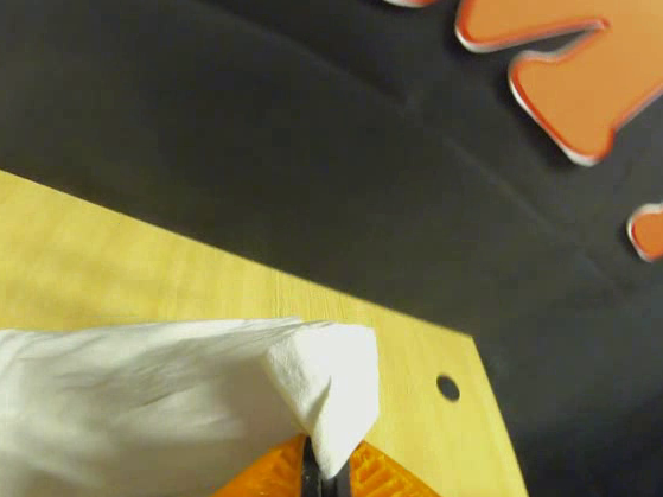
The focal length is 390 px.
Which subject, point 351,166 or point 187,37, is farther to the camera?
point 351,166

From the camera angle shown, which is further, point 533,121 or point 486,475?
point 486,475

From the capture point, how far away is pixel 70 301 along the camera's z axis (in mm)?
330

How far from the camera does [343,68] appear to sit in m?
0.283

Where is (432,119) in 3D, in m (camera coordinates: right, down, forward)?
(0.091, -0.134, 0.318)

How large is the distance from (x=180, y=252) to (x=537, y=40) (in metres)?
0.484

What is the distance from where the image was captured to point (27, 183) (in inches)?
15.51

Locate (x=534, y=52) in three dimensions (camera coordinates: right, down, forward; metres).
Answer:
(0.167, -0.189, 0.244)

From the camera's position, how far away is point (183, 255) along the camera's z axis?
474 mm

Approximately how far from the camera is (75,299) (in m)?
0.336

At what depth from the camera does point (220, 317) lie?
43.5 centimetres

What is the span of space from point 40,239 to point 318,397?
419 mm

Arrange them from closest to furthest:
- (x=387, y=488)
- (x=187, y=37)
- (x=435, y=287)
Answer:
(x=387, y=488) < (x=187, y=37) < (x=435, y=287)

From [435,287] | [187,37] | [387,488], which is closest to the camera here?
[387,488]

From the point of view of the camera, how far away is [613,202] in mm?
362

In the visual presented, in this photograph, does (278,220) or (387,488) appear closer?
(387,488)

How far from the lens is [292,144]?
1.130 feet

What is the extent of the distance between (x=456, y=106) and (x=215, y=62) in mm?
212

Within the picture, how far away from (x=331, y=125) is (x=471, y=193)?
16.7cm

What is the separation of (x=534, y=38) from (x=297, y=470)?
0.356 m

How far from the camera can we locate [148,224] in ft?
1.516

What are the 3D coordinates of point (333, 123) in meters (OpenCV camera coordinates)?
(0.002, -0.128, 0.325)

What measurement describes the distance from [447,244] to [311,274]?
0.620 ft
